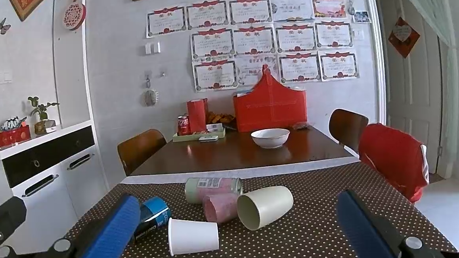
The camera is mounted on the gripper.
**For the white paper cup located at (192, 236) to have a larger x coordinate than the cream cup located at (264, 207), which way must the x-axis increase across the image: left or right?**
left

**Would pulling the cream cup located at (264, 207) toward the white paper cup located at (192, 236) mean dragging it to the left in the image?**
yes

